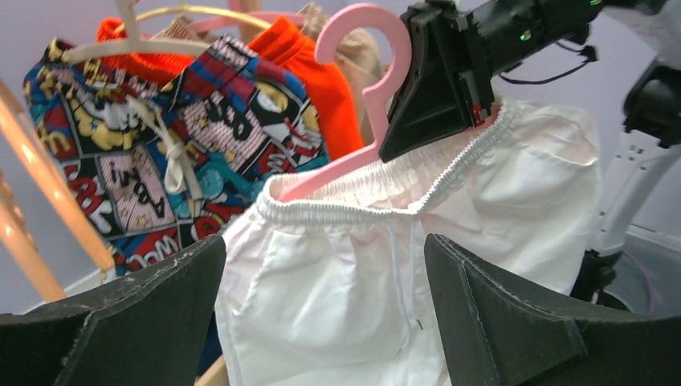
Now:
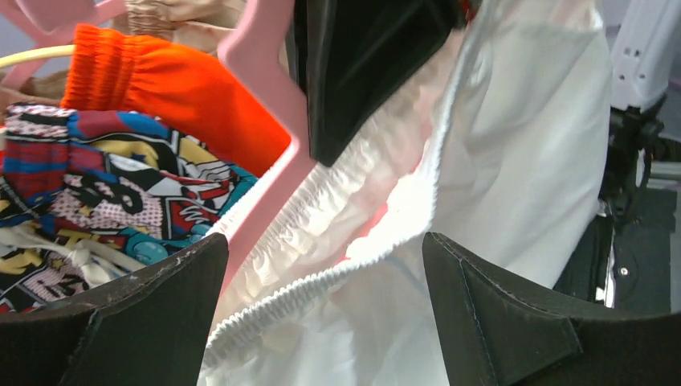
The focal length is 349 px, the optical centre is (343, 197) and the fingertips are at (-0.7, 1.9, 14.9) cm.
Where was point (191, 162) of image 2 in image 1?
[305, 122]
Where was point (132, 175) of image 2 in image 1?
[260, 112]
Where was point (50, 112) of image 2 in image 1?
[244, 49]
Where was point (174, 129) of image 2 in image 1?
[309, 96]
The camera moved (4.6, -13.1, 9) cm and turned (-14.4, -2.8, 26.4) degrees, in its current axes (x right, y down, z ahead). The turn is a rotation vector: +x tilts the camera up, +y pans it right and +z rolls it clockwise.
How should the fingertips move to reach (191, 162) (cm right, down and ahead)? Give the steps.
Same point in image 1: (305, 122)
Lens distortion: small
Corrected for the turn = (305, 122) rotated by (14.4, 2.8, -26.4) degrees = (267, 51)
Parallax in y = 51 - 162 = -111 px
Pixels from centre = 51 - 197 = -146 px
Depth = (focal length * move down - pixels from centre * move ahead) / parallax = (349 * (-13.1) - (-146) * 9) / (-111) = (-4571.9 - (-1314)) / (-111) = -3257.9 / (-111) = 29.4 cm
Right of the camera = (x - centre x) * depth / focal length = (191 - 343) * 29.4 / 349 = -12.8 cm
Down from the camera = (y - centre y) * depth / focal length = (162 - 197) * 29.4 / 349 = -2.9 cm
From the fingertips = (right, down, depth) - fingertips = (-12.8, -2.9, 29.4) - (-0.7, 1.9, 14.9) = (-12.1, -4.8, 14.5) cm
Between the fingers? no
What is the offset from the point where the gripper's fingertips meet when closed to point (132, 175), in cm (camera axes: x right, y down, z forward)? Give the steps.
Same point in image 1: (260, 112)
Lens distortion: small
Corrected for the turn = (260, 112) rotated by (14.4, 2.8, -26.4) degrees = (220, 63)
Parallax in y = 63 - 175 = -112 px
Pixels from centre = 63 - 197 = -134 px
Depth = (focal length * move down - pixels from centre * move ahead) / parallax = (349 * (-13.1) - (-134) * 9) / (-112) = (-4571.9 - (-1206)) / (-112) = -3365.9 / (-112) = 30.1 cm
Right of the camera ~ -18.5 cm
Down from the camera ~ -1.9 cm
From the fingertips = (right, down, depth) - fingertips = (-18.5, -1.9, 30.1) - (-0.7, 1.9, 14.9) = (-17.8, -3.8, 15.2) cm
Between the fingers? no
